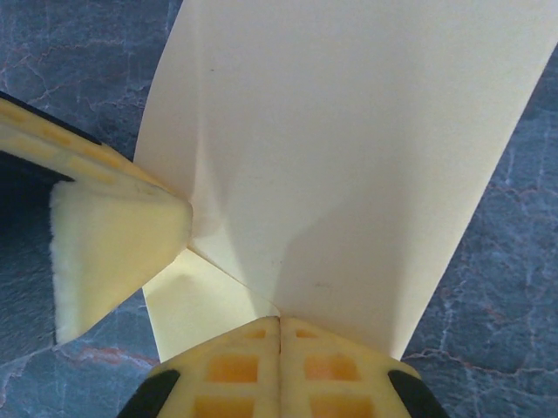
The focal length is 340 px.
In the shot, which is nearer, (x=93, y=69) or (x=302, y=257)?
(x=302, y=257)

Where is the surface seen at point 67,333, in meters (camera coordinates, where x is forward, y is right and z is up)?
(0.069, -0.044, -0.026)

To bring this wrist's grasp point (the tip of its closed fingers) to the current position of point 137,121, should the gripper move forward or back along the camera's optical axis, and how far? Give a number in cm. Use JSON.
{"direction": "forward", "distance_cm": 1.9}

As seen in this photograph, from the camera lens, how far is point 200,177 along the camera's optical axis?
10.4 centimetres

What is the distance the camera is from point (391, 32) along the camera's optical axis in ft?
0.28

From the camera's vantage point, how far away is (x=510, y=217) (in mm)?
76

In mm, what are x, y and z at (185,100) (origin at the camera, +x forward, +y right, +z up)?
(106, -30, 33)

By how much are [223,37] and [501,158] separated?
82 mm

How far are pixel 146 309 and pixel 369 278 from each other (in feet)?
0.24

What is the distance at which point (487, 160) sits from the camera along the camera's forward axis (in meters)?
0.08

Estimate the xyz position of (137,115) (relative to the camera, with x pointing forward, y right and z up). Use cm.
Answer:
(11.3, -4.8, 3.0)

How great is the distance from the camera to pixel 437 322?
0.08m

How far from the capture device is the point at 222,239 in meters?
0.10

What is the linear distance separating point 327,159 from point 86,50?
0.10m

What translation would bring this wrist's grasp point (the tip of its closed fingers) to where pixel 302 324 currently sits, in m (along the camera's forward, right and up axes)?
(-0.009, 0.004, 0.006)

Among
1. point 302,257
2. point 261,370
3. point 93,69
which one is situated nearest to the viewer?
point 261,370

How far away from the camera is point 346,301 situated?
8.9cm

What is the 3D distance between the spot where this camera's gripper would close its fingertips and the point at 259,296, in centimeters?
1.2

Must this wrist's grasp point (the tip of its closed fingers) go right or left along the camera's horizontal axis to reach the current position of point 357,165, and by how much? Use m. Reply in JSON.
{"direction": "right", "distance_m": 0.019}

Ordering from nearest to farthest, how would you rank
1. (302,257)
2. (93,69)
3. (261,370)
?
(261,370), (302,257), (93,69)

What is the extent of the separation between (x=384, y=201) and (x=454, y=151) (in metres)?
0.02

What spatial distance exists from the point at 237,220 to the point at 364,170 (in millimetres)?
39

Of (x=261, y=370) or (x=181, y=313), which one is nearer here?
(x=261, y=370)

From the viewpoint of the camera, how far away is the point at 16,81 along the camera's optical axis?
0.13 m

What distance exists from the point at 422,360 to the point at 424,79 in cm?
6.8

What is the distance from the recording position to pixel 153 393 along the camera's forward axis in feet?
0.19

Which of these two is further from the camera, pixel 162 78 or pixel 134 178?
pixel 162 78
